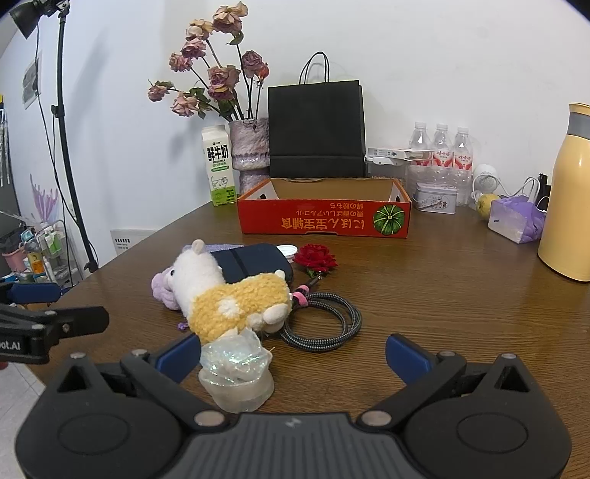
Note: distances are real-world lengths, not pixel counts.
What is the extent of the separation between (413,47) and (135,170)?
44.06 inches

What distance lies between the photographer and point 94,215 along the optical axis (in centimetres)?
124.9

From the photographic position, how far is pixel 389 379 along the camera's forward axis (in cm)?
21.5

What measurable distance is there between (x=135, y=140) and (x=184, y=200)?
36.0 centimetres

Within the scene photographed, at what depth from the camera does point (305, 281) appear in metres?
0.377

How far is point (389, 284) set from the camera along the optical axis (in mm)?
356

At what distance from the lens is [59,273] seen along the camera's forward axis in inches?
52.75

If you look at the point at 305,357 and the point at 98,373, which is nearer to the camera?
the point at 98,373

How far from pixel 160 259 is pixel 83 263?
1482 mm

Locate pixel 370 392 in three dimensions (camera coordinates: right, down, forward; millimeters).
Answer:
(63, 126, 205)

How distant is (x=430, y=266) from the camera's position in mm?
398

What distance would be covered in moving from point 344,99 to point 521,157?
1.788 ft

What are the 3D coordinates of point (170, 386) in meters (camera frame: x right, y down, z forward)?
(-0.034, 0.038, 0.063)

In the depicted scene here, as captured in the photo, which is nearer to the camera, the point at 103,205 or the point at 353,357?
the point at 353,357

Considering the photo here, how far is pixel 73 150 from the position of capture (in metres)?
1.131

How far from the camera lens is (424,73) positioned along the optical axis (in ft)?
2.065

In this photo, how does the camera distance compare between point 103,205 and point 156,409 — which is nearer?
point 156,409

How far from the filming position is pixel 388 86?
0.680 metres

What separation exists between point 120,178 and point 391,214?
1166 mm

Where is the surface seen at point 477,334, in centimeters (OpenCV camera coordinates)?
(20.0, 9.8, 25.0)

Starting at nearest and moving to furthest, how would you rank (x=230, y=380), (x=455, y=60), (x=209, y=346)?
1. (x=230, y=380)
2. (x=209, y=346)
3. (x=455, y=60)

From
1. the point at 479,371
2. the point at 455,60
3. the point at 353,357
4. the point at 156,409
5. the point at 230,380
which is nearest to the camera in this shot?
the point at 156,409

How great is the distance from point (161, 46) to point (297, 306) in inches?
42.63
